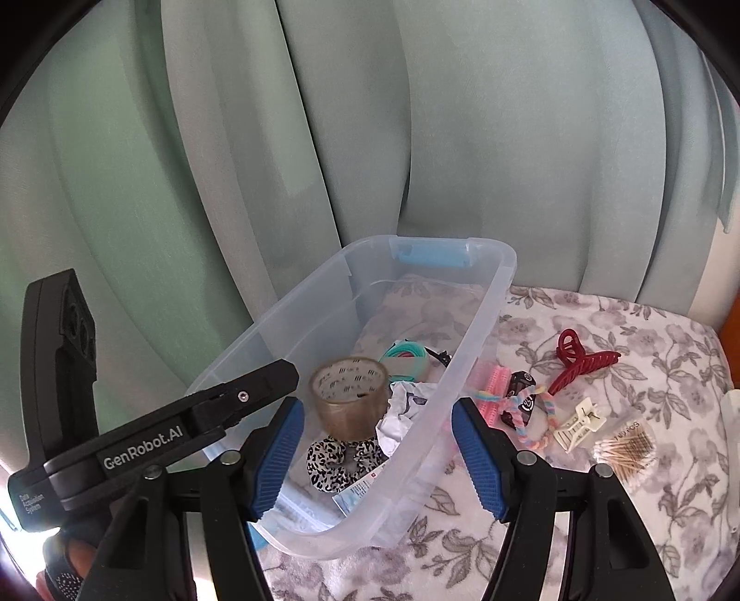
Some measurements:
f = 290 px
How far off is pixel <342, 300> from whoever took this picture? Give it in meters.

roughly 0.357 meters

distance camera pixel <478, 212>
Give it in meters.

roughly 0.358 meters

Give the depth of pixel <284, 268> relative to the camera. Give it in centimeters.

roughly 37.0 centimeters

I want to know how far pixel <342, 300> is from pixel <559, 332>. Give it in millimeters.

roughly 310 millimeters

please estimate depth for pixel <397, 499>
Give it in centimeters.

roughly 11.7 centimeters

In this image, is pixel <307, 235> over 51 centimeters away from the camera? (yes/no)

no

